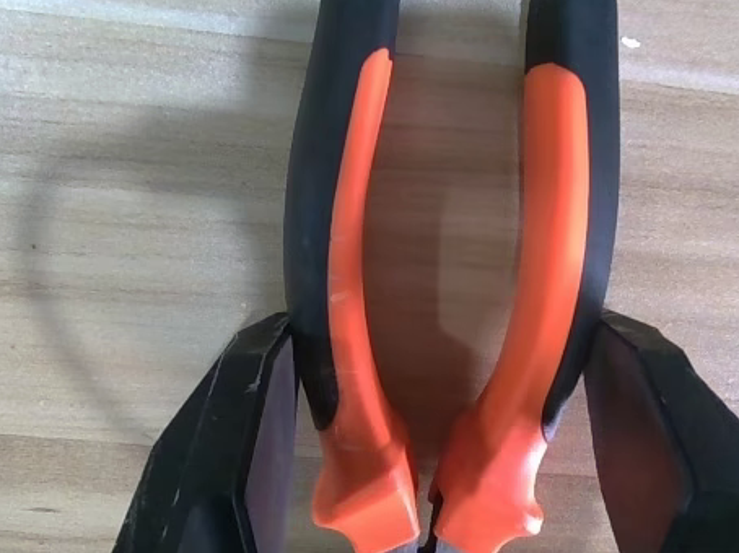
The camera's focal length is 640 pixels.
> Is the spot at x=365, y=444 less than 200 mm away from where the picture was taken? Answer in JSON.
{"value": true}
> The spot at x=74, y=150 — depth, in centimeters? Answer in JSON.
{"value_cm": 12.7}
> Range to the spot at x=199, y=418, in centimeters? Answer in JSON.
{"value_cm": 8.8}
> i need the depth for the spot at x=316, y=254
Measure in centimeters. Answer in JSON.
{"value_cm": 10.9}
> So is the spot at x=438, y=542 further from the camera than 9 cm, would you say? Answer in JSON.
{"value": true}
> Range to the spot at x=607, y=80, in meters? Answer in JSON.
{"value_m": 0.106}
